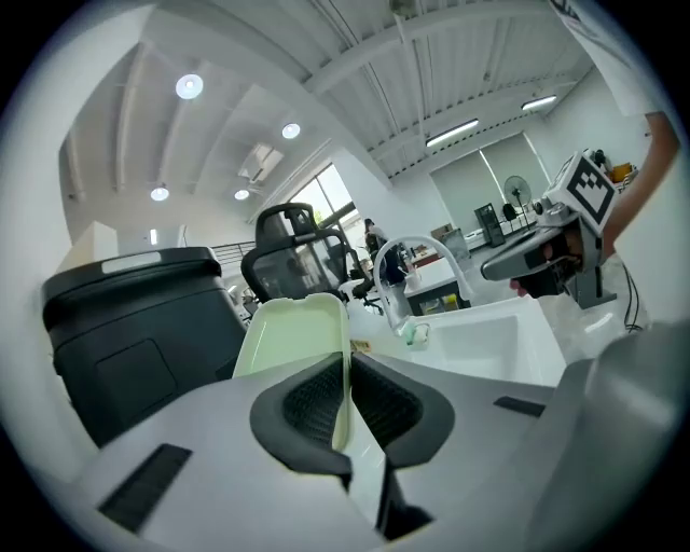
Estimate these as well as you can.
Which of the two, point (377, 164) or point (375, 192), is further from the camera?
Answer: Point (375, 192)
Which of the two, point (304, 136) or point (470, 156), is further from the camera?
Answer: Point (304, 136)
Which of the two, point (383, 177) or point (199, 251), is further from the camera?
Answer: Point (383, 177)
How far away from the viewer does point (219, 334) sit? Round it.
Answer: 1ft
